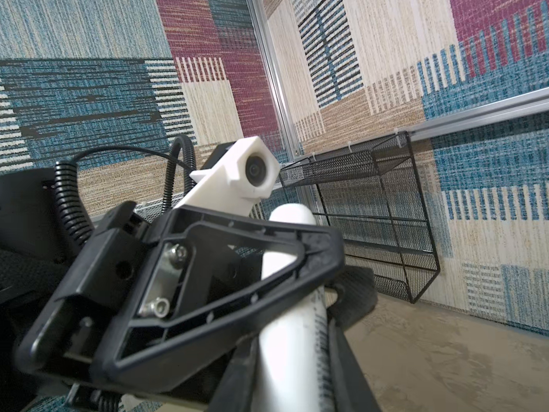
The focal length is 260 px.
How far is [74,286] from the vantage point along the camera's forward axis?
0.337 feet

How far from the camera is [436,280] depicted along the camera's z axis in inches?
23.41

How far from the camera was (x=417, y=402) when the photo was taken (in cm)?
40.3

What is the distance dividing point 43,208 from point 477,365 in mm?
596

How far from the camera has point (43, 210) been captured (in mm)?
155

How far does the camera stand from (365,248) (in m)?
0.73

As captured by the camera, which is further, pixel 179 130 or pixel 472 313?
pixel 179 130

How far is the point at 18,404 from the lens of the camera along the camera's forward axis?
6.26 inches

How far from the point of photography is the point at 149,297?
101mm

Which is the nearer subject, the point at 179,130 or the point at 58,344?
the point at 58,344

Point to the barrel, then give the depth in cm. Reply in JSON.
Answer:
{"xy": [289, 351], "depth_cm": 7.8}

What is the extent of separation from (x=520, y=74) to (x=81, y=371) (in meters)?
0.59

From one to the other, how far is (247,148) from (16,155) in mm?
597

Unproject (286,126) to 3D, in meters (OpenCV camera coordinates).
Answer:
(0.042, -0.242, 0.846)

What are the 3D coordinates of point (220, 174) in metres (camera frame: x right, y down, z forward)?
(-0.033, -0.018, 0.164)

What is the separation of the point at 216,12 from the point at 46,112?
1.622 ft

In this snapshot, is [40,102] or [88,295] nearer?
[88,295]

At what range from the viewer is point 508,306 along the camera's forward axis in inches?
19.24
